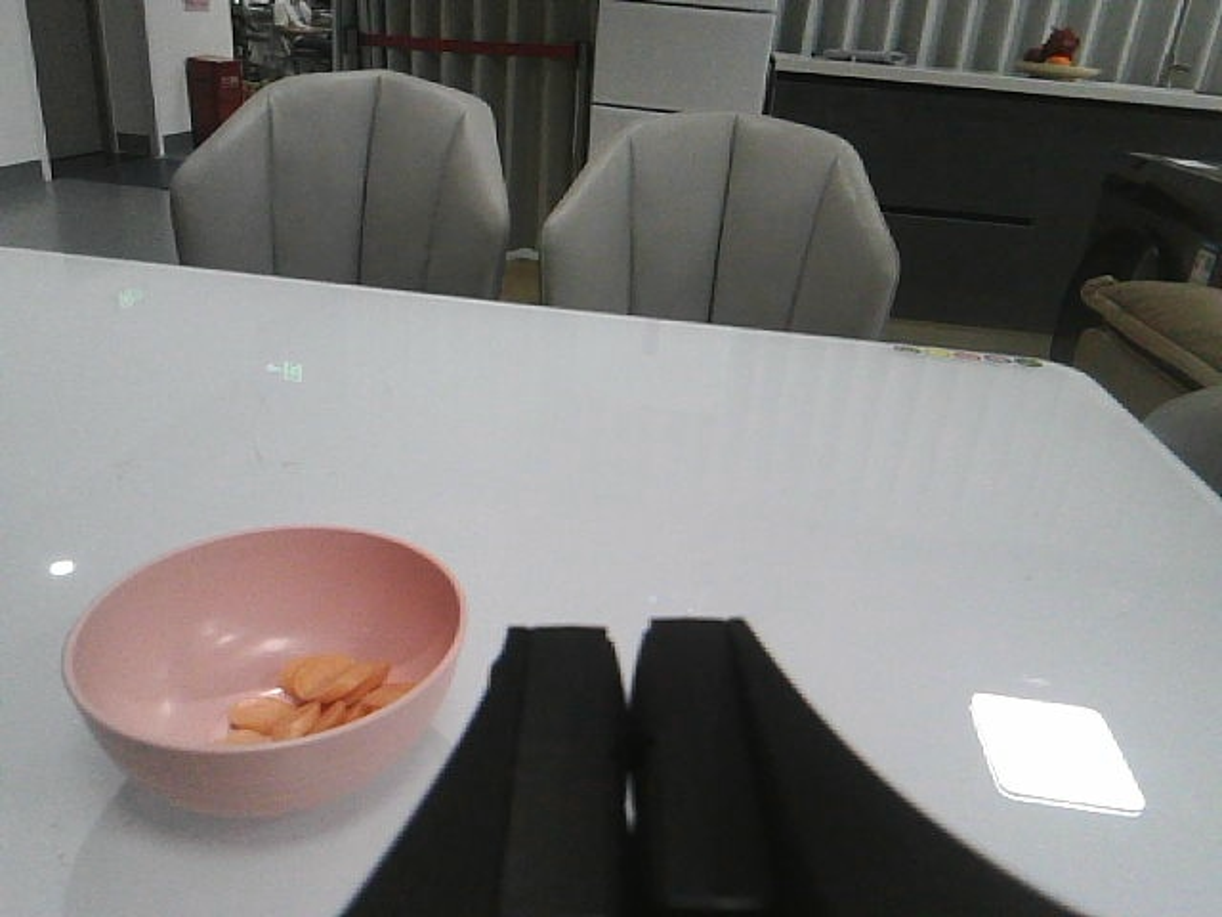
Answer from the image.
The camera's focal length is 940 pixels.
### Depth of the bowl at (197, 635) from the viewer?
The distance from the camera to the bowl at (197, 635) is 36.2 centimetres.

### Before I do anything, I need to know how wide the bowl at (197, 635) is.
The span of the bowl at (197, 635) from edge to edge is 12.1 centimetres.

